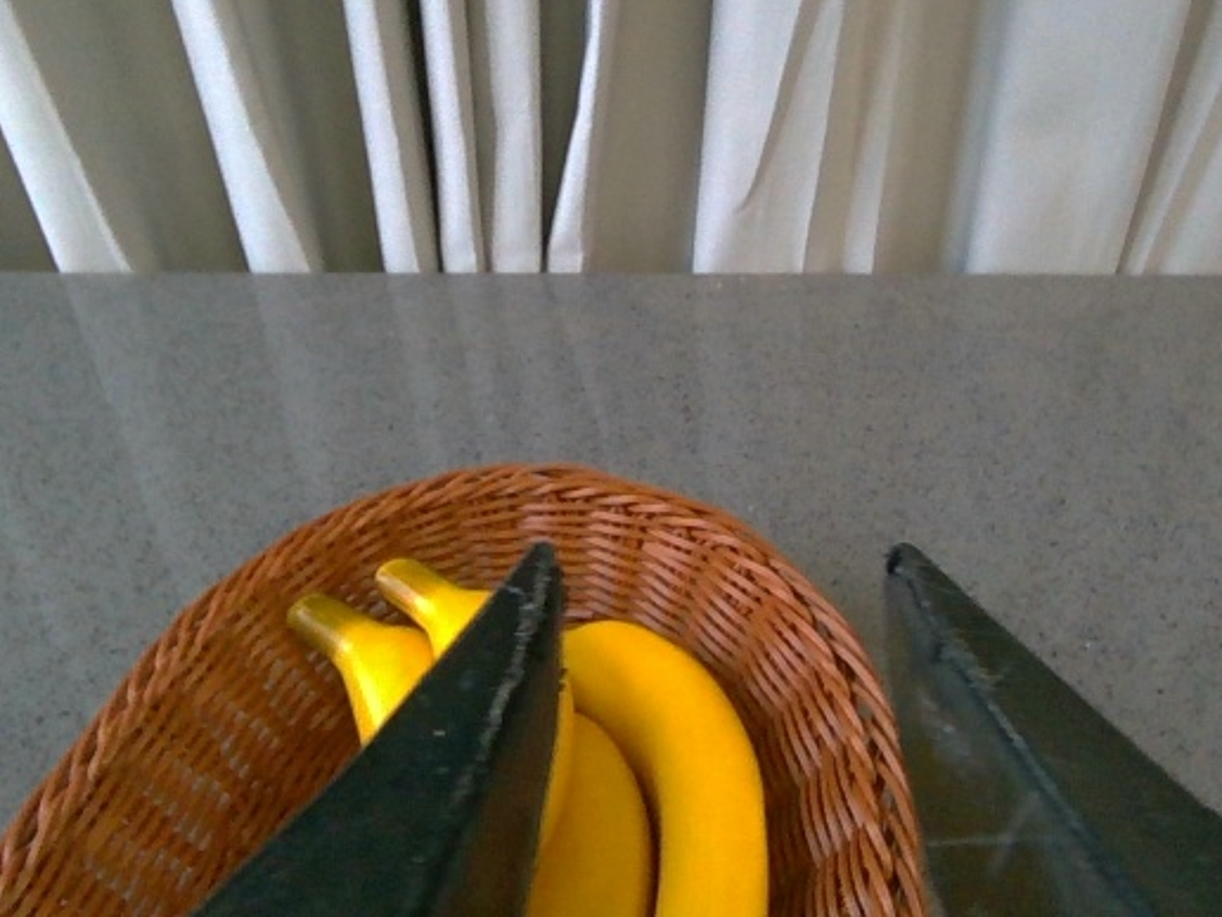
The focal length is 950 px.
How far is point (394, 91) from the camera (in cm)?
58.5
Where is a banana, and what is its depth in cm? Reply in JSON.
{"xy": [638, 685], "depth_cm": 30.9}
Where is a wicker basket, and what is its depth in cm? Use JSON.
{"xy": [223, 733], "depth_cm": 30.9}
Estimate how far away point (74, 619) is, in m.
0.396
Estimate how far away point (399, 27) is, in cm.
56.7
